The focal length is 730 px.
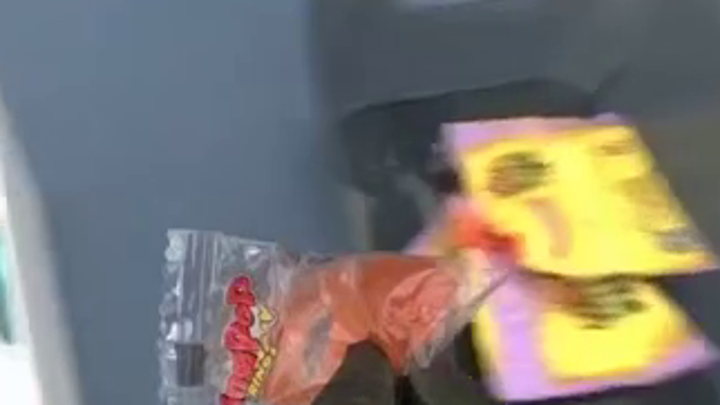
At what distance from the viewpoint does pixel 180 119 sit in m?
0.293

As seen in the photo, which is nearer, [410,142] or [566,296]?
[566,296]

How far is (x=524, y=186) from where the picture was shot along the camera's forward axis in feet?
0.887

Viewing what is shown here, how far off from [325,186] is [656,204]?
12.4 centimetres

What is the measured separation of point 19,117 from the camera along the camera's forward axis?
0.286 metres

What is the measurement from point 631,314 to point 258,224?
0.138 metres

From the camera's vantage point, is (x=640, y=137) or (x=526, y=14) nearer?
(x=526, y=14)

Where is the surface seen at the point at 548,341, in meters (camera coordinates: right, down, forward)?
(0.063, 0.047, 0.245)

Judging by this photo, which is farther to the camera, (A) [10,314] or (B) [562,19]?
(B) [562,19]

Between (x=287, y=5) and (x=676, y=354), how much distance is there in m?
0.210

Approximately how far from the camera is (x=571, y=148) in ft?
0.916

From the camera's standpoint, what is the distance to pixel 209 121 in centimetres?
29.4

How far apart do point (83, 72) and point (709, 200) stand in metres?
0.261

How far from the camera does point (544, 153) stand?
0.279 m

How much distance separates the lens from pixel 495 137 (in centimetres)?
28.4

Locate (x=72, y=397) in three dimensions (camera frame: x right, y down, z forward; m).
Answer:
(-0.098, 0.066, 0.241)

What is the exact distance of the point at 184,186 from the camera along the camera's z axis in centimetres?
28.1

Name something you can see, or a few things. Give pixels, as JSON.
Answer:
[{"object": "red candy", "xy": [282, 323]}]
